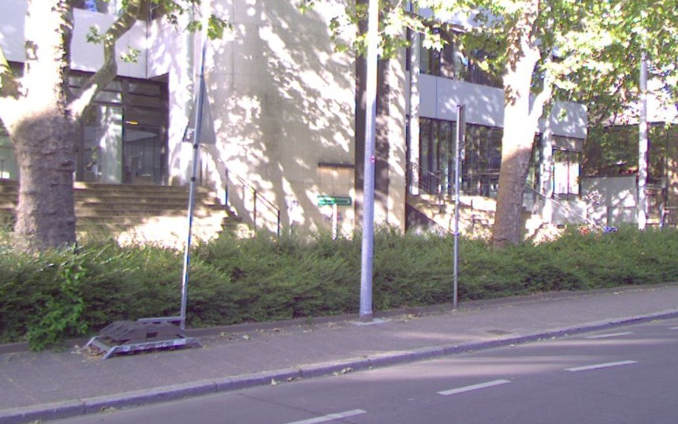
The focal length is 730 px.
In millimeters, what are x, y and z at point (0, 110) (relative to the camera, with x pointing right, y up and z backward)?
(-3979, 1148, -8668)

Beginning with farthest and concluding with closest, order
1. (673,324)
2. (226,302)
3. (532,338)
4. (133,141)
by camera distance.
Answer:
(133,141)
(673,324)
(532,338)
(226,302)

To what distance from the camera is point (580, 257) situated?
15.3 metres

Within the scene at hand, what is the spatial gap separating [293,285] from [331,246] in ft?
7.99

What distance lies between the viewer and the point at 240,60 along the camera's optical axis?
19.1 m

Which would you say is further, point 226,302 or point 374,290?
point 374,290

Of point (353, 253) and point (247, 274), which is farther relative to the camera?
point (353, 253)

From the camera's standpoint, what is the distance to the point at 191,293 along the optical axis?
9067mm

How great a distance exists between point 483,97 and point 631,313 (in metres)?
21.1

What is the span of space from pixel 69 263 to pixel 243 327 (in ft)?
7.59

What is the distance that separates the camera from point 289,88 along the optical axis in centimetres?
1967

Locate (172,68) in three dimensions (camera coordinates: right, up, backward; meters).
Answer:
(-4.69, 3.88, -20.79)

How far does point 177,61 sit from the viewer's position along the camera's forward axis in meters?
20.6

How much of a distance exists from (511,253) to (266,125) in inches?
322

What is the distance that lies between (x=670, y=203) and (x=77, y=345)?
1630 inches

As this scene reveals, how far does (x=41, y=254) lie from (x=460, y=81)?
2502 centimetres

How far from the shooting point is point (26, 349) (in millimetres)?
7709

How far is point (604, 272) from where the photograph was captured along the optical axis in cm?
1502

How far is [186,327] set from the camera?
28.1 feet

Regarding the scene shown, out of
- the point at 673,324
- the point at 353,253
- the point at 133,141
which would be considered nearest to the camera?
the point at 673,324

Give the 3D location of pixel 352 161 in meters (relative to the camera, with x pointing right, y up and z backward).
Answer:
(0.41, 1.42, -21.05)

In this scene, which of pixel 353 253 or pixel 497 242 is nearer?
pixel 353 253

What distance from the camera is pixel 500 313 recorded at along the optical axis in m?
11.3
